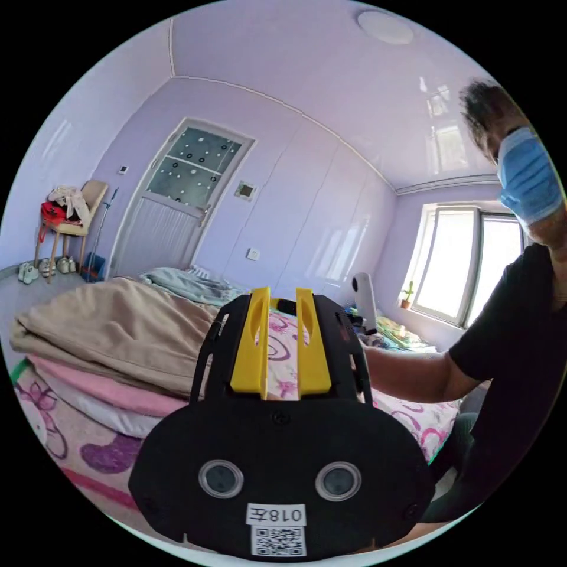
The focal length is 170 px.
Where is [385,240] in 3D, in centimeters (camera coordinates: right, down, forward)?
(149.4, -72.1, 217.9)

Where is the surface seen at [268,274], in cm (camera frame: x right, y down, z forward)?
(-18.0, -14.0, 167.6)

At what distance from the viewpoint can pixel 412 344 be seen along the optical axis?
1153mm

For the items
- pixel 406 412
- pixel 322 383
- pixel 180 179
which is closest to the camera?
pixel 322 383

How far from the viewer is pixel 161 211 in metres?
1.21

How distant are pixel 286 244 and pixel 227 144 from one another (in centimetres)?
125.4

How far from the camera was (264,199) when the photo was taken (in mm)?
1498

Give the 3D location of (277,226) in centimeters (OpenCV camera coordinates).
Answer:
(-8.9, -62.4, 159.9)

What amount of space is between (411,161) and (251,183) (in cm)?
209.9

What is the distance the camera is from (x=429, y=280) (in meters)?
1.52

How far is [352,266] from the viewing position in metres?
2.03

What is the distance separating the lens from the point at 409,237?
1838 mm

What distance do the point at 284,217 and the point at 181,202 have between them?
3.392ft

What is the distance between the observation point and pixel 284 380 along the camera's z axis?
0.40m

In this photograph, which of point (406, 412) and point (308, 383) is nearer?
point (308, 383)

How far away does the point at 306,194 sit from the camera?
162.5cm

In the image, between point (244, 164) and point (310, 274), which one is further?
point (310, 274)

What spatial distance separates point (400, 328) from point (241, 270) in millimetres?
1721

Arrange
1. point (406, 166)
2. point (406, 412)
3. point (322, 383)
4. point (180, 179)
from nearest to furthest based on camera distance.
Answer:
point (322, 383) < point (406, 412) < point (180, 179) < point (406, 166)

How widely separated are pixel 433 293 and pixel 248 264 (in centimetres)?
205.7

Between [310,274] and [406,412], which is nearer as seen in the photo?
[406,412]

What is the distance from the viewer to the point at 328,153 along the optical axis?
159.1 centimetres

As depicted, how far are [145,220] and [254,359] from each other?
6.124 ft
